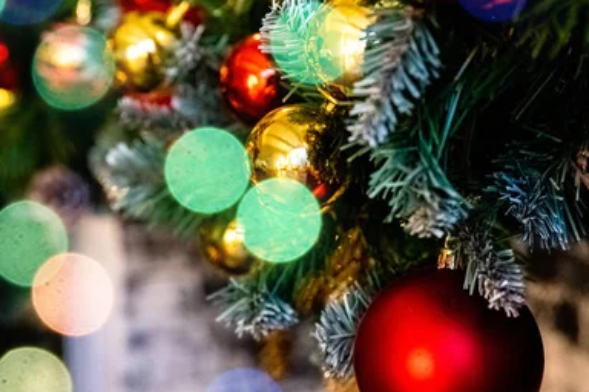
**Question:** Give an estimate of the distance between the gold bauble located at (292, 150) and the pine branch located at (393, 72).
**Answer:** 10.4 centimeters.

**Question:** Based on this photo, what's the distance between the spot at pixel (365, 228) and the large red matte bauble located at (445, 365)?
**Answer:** 13.2 centimeters.

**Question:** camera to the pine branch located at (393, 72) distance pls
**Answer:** 42.3 centimeters.

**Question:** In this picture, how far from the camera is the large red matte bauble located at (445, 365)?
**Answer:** 45.8 centimeters.

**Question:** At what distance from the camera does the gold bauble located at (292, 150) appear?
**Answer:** 51.6 centimeters.

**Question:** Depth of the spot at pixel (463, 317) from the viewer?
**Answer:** 46.4 centimeters.

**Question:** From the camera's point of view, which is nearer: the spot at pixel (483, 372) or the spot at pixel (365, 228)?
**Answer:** The spot at pixel (483, 372).

